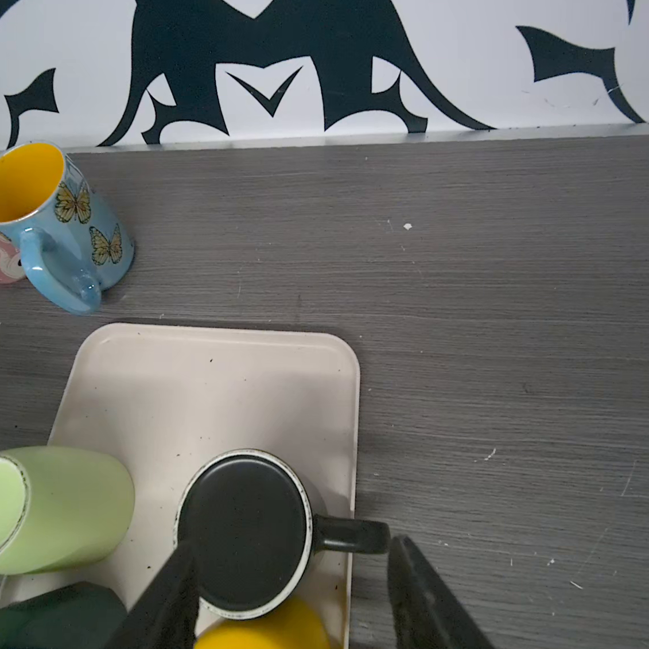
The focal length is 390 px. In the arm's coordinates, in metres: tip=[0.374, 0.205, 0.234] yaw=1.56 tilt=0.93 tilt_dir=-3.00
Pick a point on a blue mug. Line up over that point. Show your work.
Blue mug: at (34, 166)
Spot straight below the gripper: (338, 542)
Offset right in the image ≈ -0.257 m
Offset up in the image ≈ 0.287 m
Image right, in the arm's axes = (cos(yaw), sin(yaw)) = (cos(1.56), sin(1.56)) = (0.011, 1.000)
Image up, in the arm's axes = (-sin(yaw), cos(yaw)) = (-1.000, 0.011)
Move = offset right * image right + offset up * image up = -0.257 * (0.011, 1.000) + 0.287 * (-1.000, 0.011) = (-0.290, -0.254) m
Target = tip + move = (0.374, 0.205) + (-0.290, -0.254) = (0.084, -0.049) m
Length of the move = sqrt((-0.290)^2 + (-0.254)^2) = 0.386 m
Lined up before the move (within 0.02 m)? 0.386 >= 0.02, so no
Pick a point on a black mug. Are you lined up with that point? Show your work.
Black mug: at (252, 522)
Spot straight below the gripper: (338, 542)
Offset right in the image ≈ -0.046 m
Offset up in the image ≈ 0.010 m
Image right, in the arm's axes = (cos(yaw), sin(yaw)) = (cos(1.56), sin(1.56)) = (0.011, 1.000)
Image up, in the arm's axes = (-sin(yaw), cos(yaw)) = (-1.000, 0.011)
Move = offset right * image right + offset up * image up = -0.046 * (0.011, 1.000) + 0.010 * (-1.000, 0.011) = (-0.011, -0.046) m
Target = tip + move = (0.374, 0.205) + (-0.011, -0.046) = (0.363, 0.159) m
Length of the move = sqrt((-0.011)^2 + (-0.046)^2) = 0.047 m
Lined up (within 0.02 m)? 0.047 >= 0.02, so no
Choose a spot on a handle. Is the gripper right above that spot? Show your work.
Handle: at (72, 290)
Spot straight below the gripper: (338, 542)
Offset right in the image ≈ -0.224 m
Offset up in the image ≈ 0.186 m
Image right, in the arm's axes = (cos(yaw), sin(yaw)) = (cos(1.56), sin(1.56)) = (0.011, 1.000)
Image up, in the arm's axes = (-sin(yaw), cos(yaw)) = (-1.000, 0.011)
Move = offset right * image right + offset up * image up = -0.224 * (0.011, 1.000) + 0.186 * (-1.000, 0.011) = (-0.188, -0.222) m
Target = tip + move = (0.374, 0.205) + (-0.188, -0.222) = (0.186, -0.017) m
Length of the move = sqrt((-0.188)^2 + (-0.222)^2) = 0.291 m
Lined up (within 0.02 m)? 0.291 >= 0.02, so no
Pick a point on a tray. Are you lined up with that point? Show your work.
Tray: at (175, 395)
Spot straight below the gripper: (338, 542)
Offset right in the image ≈ -0.149 m
Offset up in the image ≈ 0.111 m
Image right, in the arm's axes = (cos(yaw), sin(yaw)) = (cos(1.56), sin(1.56)) = (0.011, 1.000)
Image up, in the arm's axes = (-sin(yaw), cos(yaw)) = (-1.000, 0.011)
Move = offset right * image right + offset up * image up = -0.149 * (0.011, 1.000) + 0.111 * (-1.000, 0.011) = (-0.113, -0.148) m
Target = tip + move = (0.374, 0.205) + (-0.113, -0.148) = (0.261, 0.057) m
Length of the move = sqrt((-0.113)^2 + (-0.148)^2) = 0.186 m
Lined up (within 0.02 m)? 0.186 >= 0.02, so no
